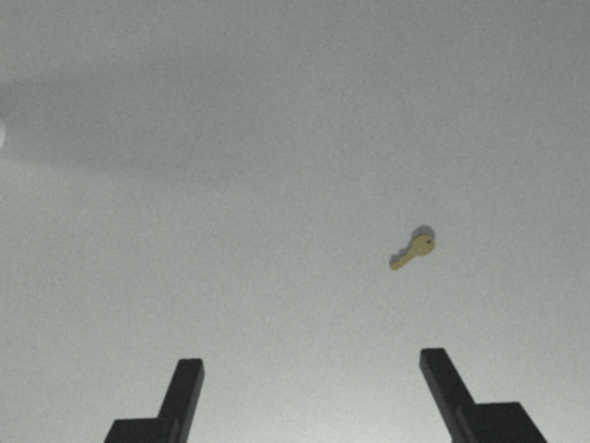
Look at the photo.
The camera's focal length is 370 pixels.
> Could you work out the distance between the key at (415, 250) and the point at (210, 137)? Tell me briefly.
19.0 centimeters or so.
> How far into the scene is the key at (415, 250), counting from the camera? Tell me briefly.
31.1 centimeters or so.
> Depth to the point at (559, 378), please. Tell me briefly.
The point at (559, 378) sits about 36.3 centimeters away.
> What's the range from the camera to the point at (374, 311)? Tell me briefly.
Estimated at 33.7 centimeters.
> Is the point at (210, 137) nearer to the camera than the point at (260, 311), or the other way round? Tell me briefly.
It looks like the point at (210, 137) is nearer.
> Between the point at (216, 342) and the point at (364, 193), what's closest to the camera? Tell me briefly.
The point at (364, 193), by the look of it.
